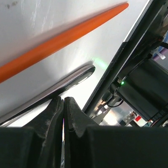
For the fingertips to be even with the silver handle near 67,80, the arm must advance 0.005 meters.
By my estimate, the orange rod near 38,54 is 0.086 meters from the camera.
The off-center distance of the orange rod near 38,54 from the gripper centerline is 0.012 meters to the left.
The TCP must translate sideways to align with the silver handle near 67,80, by 0.004 meters to the right.
